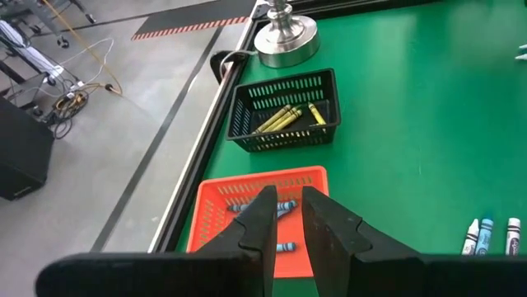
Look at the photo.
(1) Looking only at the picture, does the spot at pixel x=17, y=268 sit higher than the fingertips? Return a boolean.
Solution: false
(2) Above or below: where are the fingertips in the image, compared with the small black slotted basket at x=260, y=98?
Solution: below
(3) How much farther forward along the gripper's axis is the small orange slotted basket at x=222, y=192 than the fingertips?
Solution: roughly 20 cm
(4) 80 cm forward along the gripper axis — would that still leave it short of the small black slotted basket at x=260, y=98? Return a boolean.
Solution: false
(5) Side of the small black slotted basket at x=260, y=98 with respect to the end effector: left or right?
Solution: left
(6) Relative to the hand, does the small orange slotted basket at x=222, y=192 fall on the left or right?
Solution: left
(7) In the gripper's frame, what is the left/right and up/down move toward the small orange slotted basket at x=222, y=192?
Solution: 7 cm to the left, 11 cm down
